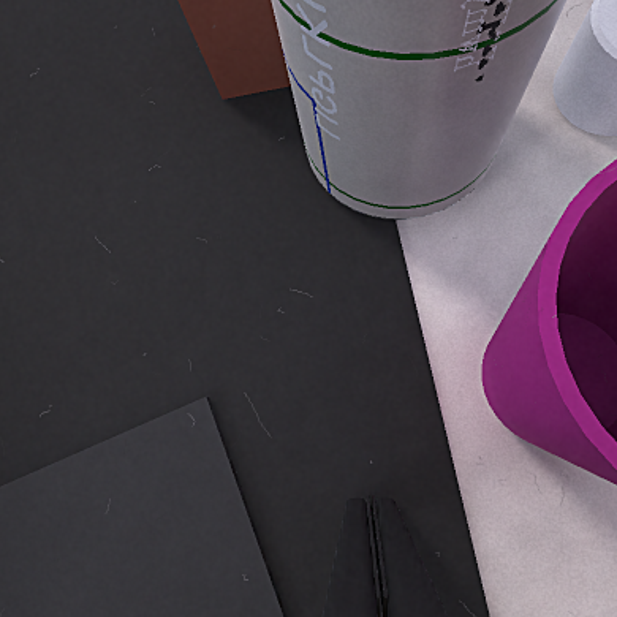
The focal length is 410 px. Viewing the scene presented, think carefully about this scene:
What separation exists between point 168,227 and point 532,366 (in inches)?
5.73

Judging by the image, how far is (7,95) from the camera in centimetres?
20.5

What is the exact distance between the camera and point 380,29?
0.283 ft

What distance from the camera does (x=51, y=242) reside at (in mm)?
179

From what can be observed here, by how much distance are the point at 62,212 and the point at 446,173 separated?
15.5 centimetres

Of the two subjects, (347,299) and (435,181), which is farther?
(347,299)

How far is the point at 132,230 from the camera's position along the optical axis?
175mm

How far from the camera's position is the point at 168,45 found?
0.200 m

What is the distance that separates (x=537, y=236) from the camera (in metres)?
0.151

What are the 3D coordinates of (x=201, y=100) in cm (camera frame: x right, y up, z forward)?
(-4.5, 8.8, 18.8)

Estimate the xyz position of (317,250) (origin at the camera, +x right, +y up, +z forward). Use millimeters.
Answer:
(4, 21, 160)

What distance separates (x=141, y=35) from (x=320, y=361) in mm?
172

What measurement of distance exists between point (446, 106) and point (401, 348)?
7.6 centimetres

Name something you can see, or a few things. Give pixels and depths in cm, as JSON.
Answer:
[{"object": "tile", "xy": [128, 595], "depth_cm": 13.1}, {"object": "can", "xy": [415, 35], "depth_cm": 8.6}]

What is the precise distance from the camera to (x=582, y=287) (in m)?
0.120

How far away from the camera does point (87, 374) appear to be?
0.524ft
